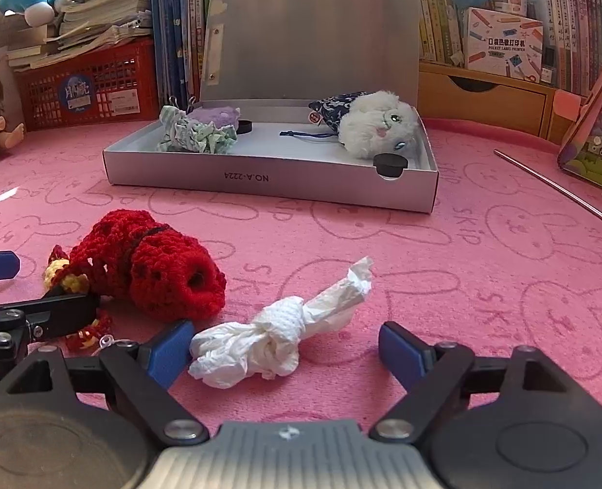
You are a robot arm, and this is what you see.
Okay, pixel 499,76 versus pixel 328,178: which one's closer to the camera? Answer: Pixel 328,178.
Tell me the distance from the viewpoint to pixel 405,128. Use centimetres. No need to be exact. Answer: Approximately 33 cm.
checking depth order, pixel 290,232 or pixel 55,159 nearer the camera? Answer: Pixel 290,232.
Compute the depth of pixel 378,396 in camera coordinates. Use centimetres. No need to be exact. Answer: Approximately 14 cm.
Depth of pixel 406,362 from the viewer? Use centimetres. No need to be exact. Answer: Approximately 11 cm.
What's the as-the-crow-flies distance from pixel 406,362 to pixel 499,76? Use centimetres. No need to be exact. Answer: Approximately 48 cm.
